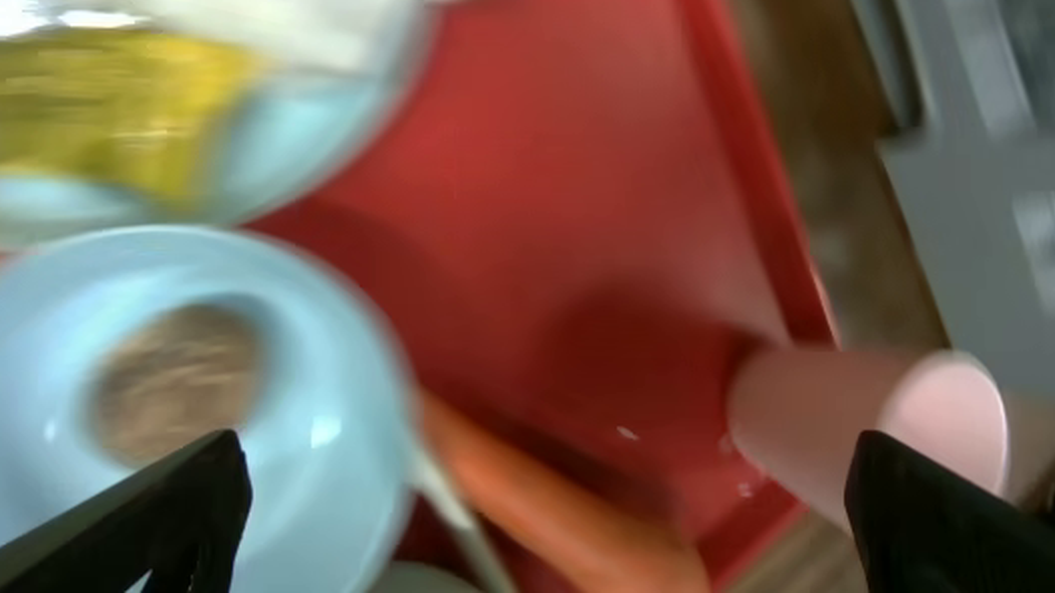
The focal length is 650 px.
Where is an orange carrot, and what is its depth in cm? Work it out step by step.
Pixel: (553, 511)
Opposite edges: (530, 552), (570, 482)
Apparent size = sqrt((570 - 530)^2 + (552 - 482)^2) = 81 px
True size ≈ 2.7 cm
Distance from the camera = focal length * true size / apparent size = 650 * 2.7 / 81 = 21.7 cm
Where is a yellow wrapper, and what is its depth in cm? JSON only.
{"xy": [91, 109], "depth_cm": 16.2}
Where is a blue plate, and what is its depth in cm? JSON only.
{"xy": [322, 141], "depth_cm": 19.9}
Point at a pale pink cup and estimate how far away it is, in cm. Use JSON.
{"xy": [814, 409], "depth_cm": 24.6}
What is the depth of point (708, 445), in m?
0.288
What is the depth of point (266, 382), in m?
0.199
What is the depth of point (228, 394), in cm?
17.7
